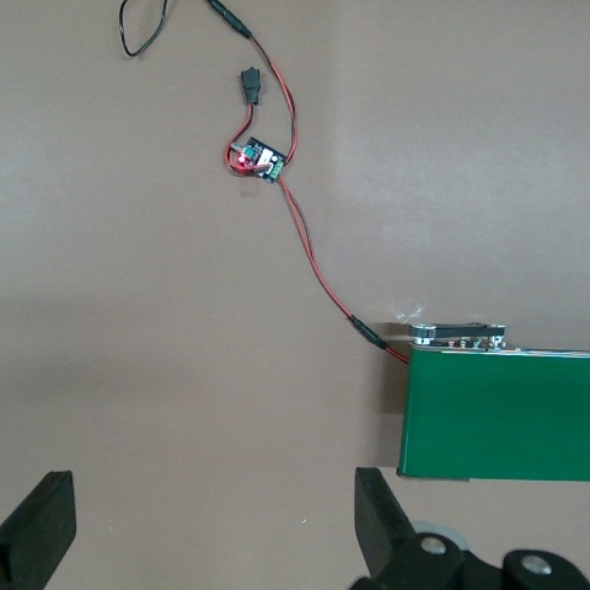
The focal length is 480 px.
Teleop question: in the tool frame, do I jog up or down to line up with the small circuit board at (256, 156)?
up

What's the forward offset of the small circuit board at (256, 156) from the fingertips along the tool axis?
about 40.2 cm

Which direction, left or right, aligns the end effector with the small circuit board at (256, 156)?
right

